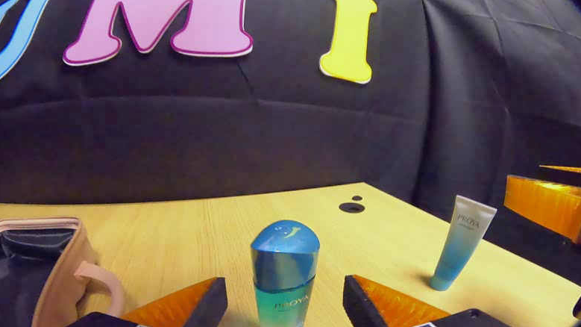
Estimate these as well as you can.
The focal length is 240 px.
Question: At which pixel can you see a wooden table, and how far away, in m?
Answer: (195, 234), 0.36 m

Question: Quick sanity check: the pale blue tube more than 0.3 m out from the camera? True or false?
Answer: false

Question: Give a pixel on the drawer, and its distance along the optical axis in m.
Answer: not visible

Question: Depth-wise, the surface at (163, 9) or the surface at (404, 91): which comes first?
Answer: the surface at (163, 9)

